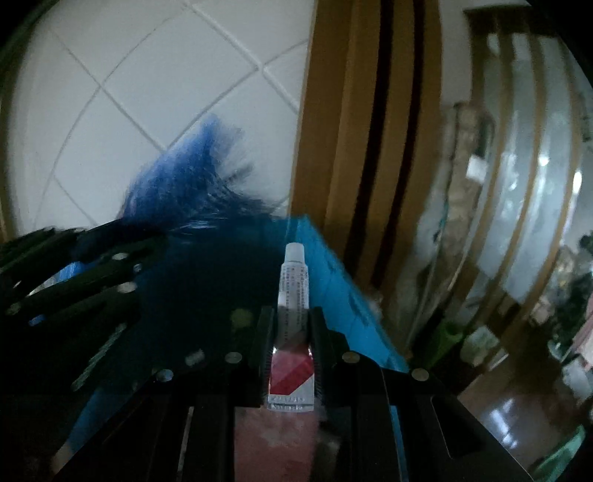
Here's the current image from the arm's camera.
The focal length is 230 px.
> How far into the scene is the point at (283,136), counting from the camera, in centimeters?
Estimated at 67.1 cm.
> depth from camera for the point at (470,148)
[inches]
Maybe 25.5 in.
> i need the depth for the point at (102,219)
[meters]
Close to 0.654 m.
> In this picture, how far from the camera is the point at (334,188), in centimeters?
I'd estimate 67.1 cm.
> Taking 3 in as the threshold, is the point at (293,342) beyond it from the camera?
Yes
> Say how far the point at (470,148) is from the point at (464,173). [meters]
0.112 m or so.
